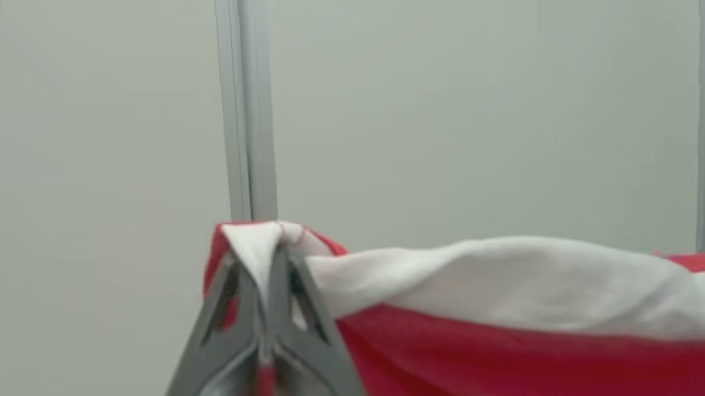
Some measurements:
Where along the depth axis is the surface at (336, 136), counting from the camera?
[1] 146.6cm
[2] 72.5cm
[2] 72.5cm

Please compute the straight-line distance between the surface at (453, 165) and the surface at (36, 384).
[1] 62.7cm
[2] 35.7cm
[1] 62.7cm

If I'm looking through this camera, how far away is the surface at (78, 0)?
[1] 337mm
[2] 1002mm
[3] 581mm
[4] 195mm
[3] 581mm

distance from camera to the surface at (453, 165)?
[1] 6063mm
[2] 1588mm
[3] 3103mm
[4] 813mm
[4] 813mm

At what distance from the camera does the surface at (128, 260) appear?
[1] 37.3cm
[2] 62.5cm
[2] 62.5cm

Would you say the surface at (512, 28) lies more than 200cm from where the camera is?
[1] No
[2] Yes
[1] No

